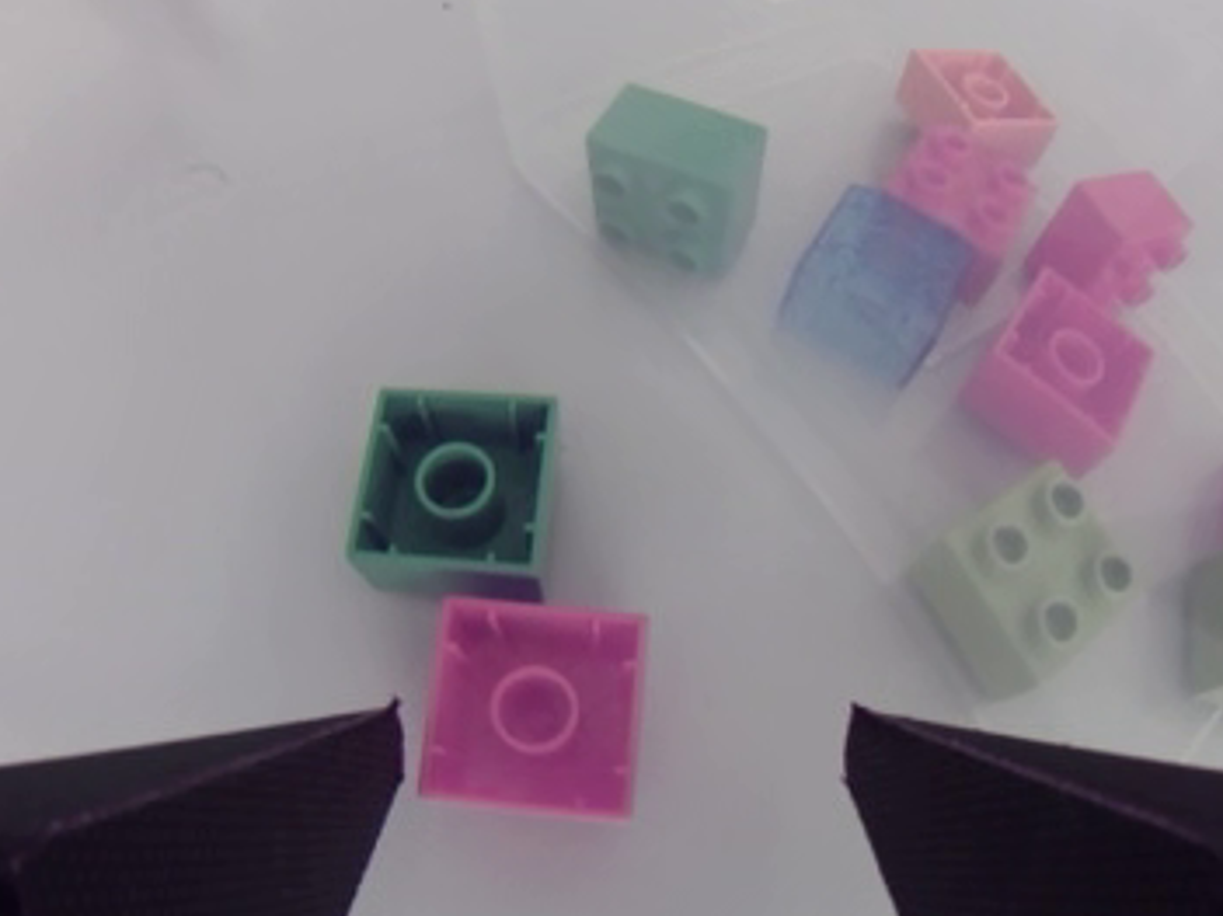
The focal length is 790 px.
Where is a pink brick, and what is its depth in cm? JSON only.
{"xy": [538, 666], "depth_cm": 11.8}
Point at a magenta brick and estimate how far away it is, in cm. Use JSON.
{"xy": [956, 179], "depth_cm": 15.9}
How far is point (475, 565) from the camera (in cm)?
12.0
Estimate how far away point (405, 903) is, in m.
0.121
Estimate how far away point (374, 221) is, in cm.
17.2
